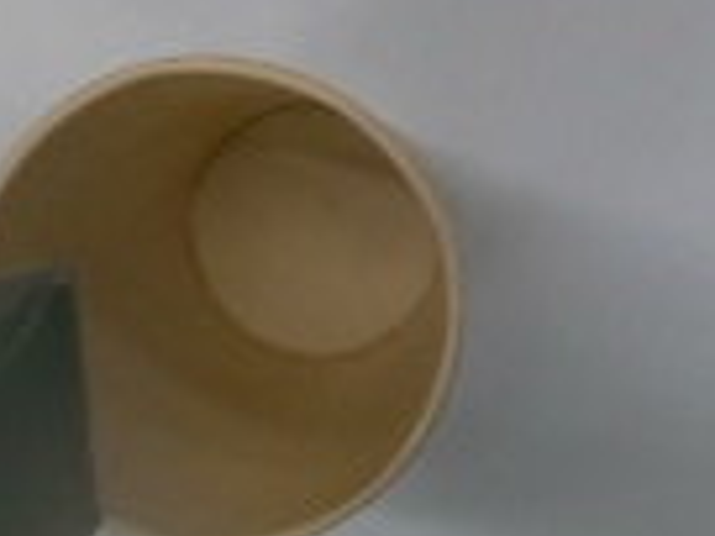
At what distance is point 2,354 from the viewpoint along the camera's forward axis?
8.2 cm

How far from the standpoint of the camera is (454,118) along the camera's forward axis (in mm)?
238

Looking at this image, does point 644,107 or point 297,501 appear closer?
point 297,501

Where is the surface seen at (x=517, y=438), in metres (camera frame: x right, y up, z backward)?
(0.036, -0.037, -0.248)

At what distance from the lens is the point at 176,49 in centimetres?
24.5

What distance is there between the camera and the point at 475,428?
0.816 feet

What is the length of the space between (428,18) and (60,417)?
0.162 meters

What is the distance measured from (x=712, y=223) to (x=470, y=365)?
0.060m

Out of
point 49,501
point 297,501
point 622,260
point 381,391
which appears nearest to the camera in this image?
point 49,501

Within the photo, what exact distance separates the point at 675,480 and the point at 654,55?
0.301ft

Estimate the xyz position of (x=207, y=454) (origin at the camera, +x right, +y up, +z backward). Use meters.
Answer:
(-0.025, -0.032, -0.201)

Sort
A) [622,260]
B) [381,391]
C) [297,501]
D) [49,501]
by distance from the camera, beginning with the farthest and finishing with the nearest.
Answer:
[622,260], [381,391], [297,501], [49,501]

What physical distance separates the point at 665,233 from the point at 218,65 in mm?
109

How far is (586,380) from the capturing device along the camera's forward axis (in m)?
0.243

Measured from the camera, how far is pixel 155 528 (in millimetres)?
174

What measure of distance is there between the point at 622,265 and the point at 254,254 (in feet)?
0.255

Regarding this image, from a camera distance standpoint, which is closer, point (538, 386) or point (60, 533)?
point (60, 533)

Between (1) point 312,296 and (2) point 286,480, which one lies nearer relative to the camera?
(2) point 286,480

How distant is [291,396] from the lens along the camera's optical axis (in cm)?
22.8

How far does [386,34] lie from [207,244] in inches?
2.29

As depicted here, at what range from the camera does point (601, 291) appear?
239 millimetres

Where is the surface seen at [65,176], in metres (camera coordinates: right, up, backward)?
(-0.045, 0.015, -0.187)

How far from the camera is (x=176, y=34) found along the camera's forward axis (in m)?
0.245
